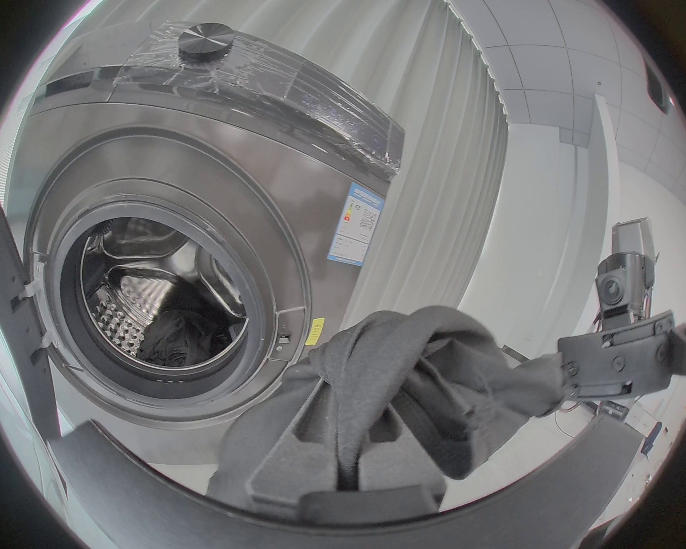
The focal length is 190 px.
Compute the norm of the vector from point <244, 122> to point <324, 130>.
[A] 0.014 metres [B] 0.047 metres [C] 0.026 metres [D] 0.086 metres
D
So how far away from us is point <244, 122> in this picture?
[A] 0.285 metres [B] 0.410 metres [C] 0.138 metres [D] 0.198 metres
C
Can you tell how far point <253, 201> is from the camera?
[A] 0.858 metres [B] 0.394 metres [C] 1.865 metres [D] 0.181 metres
D
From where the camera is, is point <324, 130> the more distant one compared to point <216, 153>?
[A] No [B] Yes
B
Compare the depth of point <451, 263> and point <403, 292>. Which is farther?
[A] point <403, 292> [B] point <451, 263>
B
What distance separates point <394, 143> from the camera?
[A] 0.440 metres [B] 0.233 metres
B
